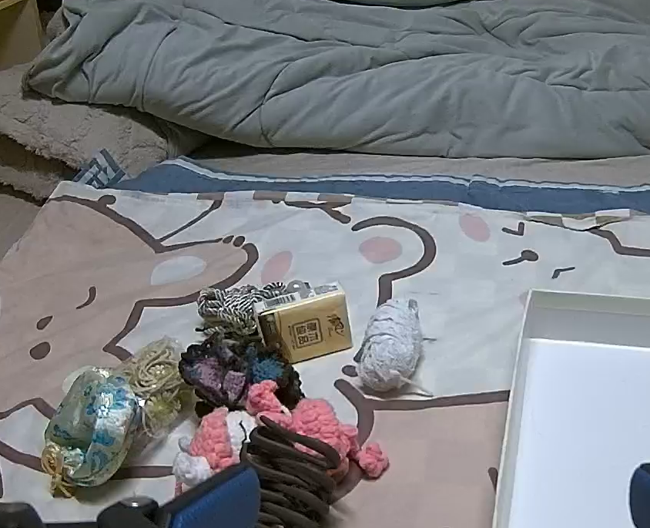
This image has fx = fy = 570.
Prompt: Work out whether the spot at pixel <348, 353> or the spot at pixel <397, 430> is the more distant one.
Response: Looks like the spot at pixel <348, 353>.

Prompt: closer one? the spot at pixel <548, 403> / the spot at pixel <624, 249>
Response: Going with the spot at pixel <548, 403>.

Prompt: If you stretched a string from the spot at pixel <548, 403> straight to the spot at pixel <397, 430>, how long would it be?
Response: roughly 4.5 inches

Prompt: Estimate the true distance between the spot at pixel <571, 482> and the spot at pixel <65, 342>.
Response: I get 18.9 inches.

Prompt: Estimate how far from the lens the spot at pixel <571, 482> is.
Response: About 13.0 inches from the camera.

